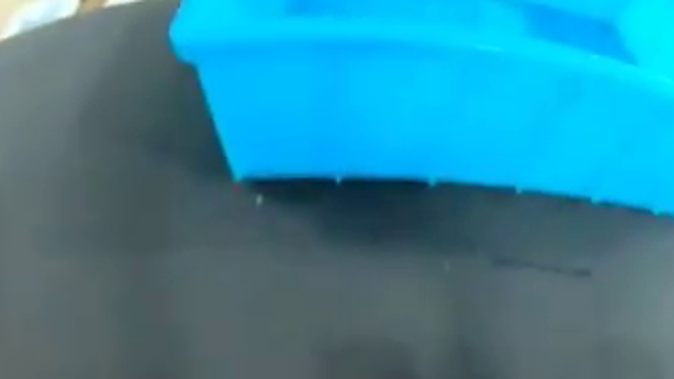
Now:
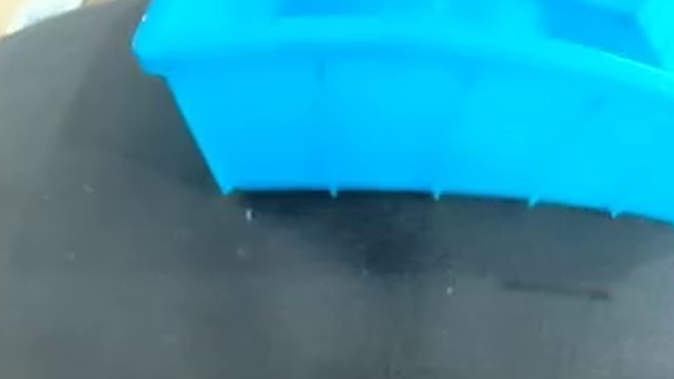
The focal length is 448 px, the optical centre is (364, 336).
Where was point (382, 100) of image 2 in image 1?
[389, 95]
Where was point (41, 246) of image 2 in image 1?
[55, 232]
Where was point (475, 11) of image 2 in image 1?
[465, 19]
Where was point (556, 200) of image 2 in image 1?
[540, 188]
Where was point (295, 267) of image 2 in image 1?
[305, 249]
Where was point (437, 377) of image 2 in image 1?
[439, 347]
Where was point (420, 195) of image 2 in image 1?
[418, 183]
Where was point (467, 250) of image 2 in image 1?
[462, 234]
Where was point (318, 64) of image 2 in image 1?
[336, 61]
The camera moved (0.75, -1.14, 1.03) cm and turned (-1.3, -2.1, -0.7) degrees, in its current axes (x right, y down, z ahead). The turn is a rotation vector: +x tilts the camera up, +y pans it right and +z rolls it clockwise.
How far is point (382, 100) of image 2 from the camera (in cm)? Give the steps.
Match in image 1: (389, 95)
Lens distortion: too large to triangulate
Depth ≈ 10.0 cm
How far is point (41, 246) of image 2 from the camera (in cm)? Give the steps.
Match in image 1: (55, 232)
Lens distortion: too large to triangulate
Depth ≈ 13.8 cm
